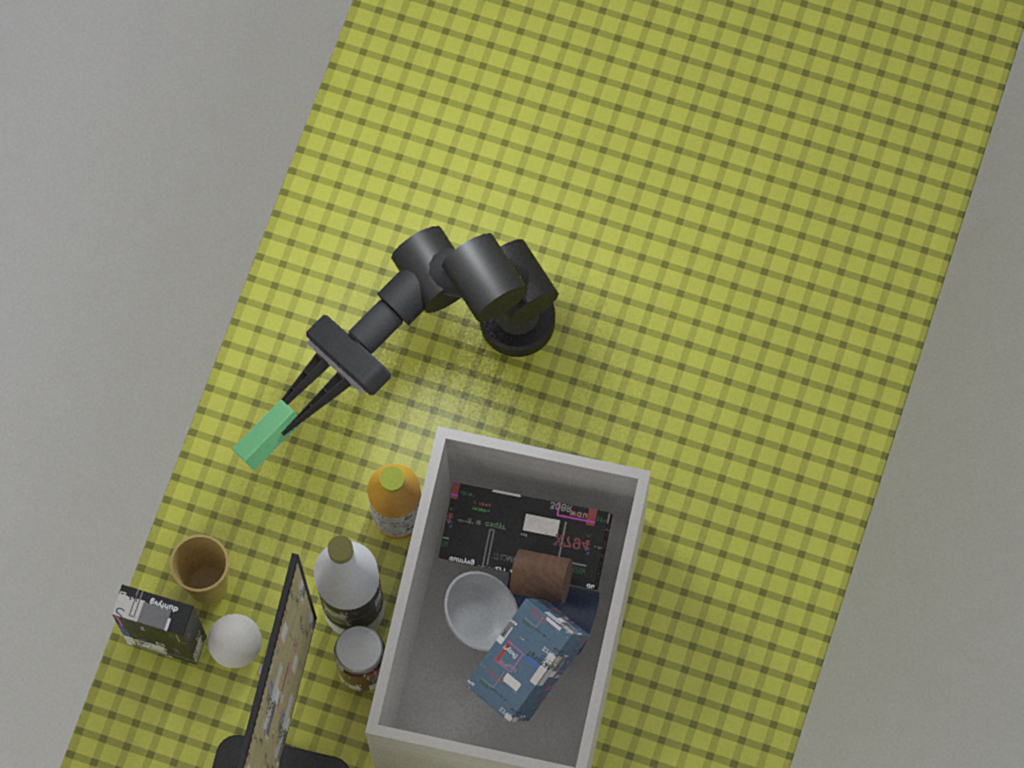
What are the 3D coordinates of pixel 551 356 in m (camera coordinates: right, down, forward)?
(0.050, -0.035, 4.190)

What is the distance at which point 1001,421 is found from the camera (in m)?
4.945

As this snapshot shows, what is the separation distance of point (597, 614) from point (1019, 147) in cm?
136.2

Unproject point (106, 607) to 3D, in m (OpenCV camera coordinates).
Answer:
(-0.601, 0.331, 4.872)

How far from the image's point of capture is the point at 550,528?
156.32 inches

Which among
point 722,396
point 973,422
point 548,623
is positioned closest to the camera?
point 548,623

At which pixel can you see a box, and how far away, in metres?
[527,660], 3.884 metres

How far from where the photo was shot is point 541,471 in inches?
156.62

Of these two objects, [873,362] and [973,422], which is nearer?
[873,362]

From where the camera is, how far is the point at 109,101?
5.110m

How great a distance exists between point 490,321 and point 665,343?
0.742 ft

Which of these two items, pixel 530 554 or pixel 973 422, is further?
pixel 973 422

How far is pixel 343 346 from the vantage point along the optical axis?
4016 millimetres

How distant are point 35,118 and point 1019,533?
163.7 cm

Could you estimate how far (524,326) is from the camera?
13.565ft

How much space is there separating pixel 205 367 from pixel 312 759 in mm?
1090

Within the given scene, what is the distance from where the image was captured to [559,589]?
3909 millimetres

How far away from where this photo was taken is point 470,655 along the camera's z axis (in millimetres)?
4074
